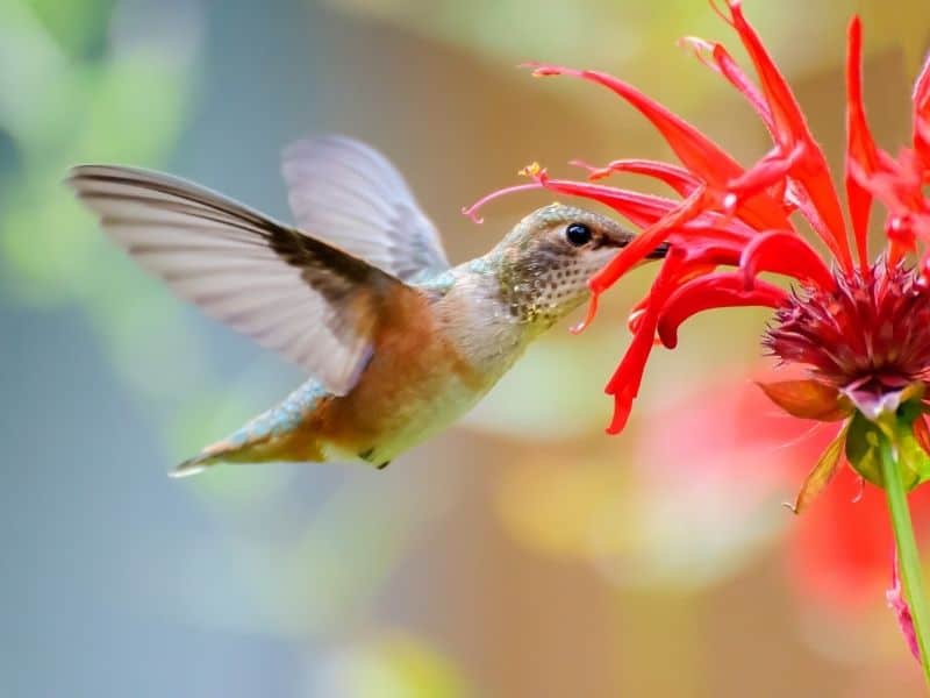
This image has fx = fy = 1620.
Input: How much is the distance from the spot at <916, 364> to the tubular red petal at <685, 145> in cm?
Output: 4.1
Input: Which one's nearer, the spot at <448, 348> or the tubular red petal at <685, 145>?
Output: tubular red petal at <685, 145>
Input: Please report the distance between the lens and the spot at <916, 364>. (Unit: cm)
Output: 20.9
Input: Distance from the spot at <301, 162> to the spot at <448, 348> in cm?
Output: 5.0
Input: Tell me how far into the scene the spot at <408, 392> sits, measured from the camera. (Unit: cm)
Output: 26.9
